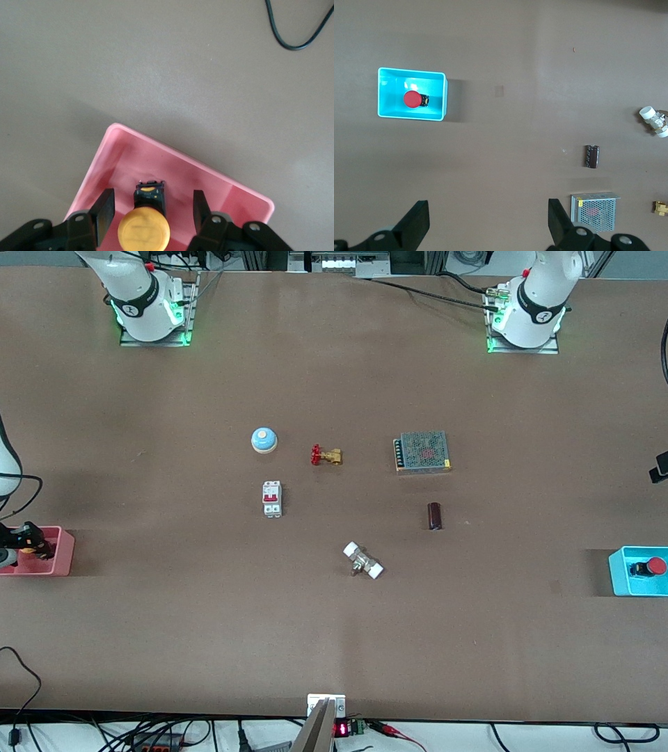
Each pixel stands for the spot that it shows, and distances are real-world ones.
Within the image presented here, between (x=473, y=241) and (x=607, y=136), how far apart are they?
48.9 centimetres

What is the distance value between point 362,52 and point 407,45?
10.8 centimetres

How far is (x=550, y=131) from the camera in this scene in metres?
0.561

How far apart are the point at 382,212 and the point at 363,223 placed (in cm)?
5.8

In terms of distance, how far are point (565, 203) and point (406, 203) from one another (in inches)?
17.62

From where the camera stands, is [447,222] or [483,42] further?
[447,222]

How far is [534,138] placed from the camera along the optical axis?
1.835 ft

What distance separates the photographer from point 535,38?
528 millimetres

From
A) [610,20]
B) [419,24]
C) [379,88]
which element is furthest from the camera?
[610,20]

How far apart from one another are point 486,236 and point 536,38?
56.3 centimetres

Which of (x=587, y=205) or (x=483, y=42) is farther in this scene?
(x=587, y=205)

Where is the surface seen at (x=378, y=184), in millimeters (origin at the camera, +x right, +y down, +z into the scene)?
(-331, 152, 534)

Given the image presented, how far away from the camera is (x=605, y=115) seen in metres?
0.570

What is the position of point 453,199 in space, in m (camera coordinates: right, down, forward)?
(-0.137, 0.198, 0.558)

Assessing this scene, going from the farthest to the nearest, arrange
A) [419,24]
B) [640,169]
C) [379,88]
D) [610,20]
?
[640,169], [610,20], [419,24], [379,88]

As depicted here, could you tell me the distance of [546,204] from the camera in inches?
23.06

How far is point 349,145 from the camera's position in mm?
515

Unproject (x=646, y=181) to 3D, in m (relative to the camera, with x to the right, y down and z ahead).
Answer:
(0.437, 0.162, 0.607)

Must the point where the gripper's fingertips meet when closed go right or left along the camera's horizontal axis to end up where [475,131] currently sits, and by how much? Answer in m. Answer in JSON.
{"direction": "left", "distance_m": 0.062}

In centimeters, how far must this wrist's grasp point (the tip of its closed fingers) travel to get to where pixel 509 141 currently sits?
39.2

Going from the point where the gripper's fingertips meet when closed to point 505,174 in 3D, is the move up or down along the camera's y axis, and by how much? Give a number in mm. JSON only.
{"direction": "down", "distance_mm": 69}

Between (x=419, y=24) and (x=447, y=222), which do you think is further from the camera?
(x=447, y=222)

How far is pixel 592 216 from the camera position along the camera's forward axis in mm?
567

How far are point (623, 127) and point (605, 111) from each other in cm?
7.4

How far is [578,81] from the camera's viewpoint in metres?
0.551

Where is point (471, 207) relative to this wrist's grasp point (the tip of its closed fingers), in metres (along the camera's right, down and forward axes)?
(-0.077, 0.160, 0.401)

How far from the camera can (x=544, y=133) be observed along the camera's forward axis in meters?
0.561
